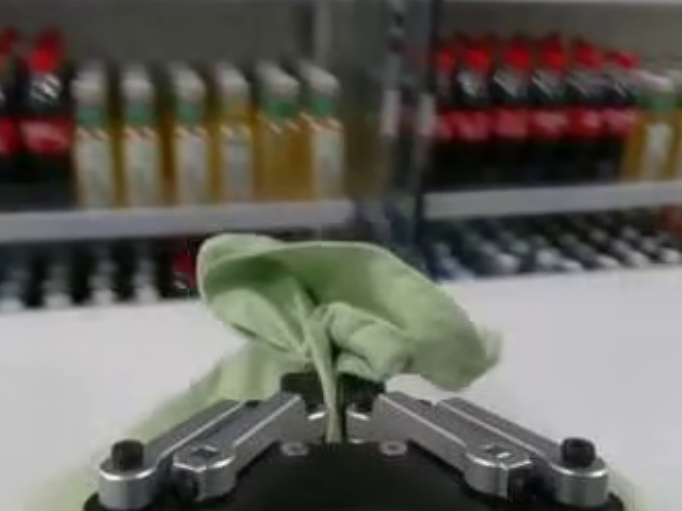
how far away is the point at column 666, row 439 from the camera in this shot
A: 1.0 m
B: 4.4 m
C: 0.5 m
D: 2.1 m
=> C: 0.5 m
Estimate depth: the point at column 11, row 62.
A: 1.6 m
B: 1.0 m
=> B: 1.0 m
I want to know how far the point at column 596, row 139 is from the camera.
A: 1.2 m
B: 2.2 m
=> A: 1.2 m
Please give distance of the point at column 11, row 62 from the point at column 660, row 219.
A: 0.7 m
B: 1.3 m
C: 5.0 m
D: 2.6 m
=> B: 1.3 m
Does the camera see the point at column 163, row 151 at a greater distance than the point at column 567, row 38?
A: No
B: Yes
=> A: No
The point at column 672, row 110 or the point at column 660, row 219, which one's closer?
A: the point at column 660, row 219
B: the point at column 672, row 110
=> B: the point at column 672, row 110
What's the spatial distance between the point at column 666, row 439 and the point at column 596, row 139?
A: 0.9 m
B: 1.4 m
C: 2.3 m
D: 3.7 m
=> A: 0.9 m
